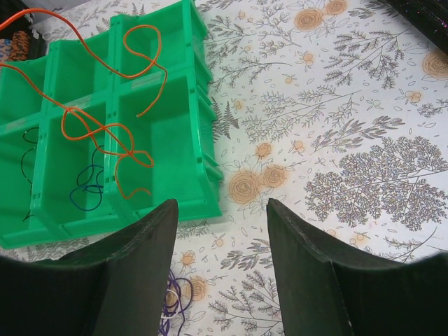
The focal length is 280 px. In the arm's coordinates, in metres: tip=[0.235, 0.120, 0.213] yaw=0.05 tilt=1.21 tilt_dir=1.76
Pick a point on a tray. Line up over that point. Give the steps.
Tray: pixel (175, 140)
Where the gripper would land: (279, 235)
Offset right in the picture ≈ -0.145 m
Offset up in the picture ≈ 0.140 m
Picture right, in the arm's axes = (cos(yaw), sin(yaw)) = (cos(0.05), sin(0.05)) = (0.999, 0.050)
Picture up, in the arm's axes = (-sin(yaw), cos(yaw)) = (-0.050, 0.999)
Move = offset right * picture right + offset up * picture up = -0.145 * (0.999, 0.050) + 0.140 * (-0.050, 0.999) = (-0.152, 0.133) m
Goal = tip + move = (0.235, 0.120) + (-0.152, 0.133) = (0.083, 0.253) m
Distance to move = sqrt((-0.152)^2 + 0.133^2) = 0.202 m
Lined up before the move (within 0.02 m)? 0.202 >= 0.02, so no
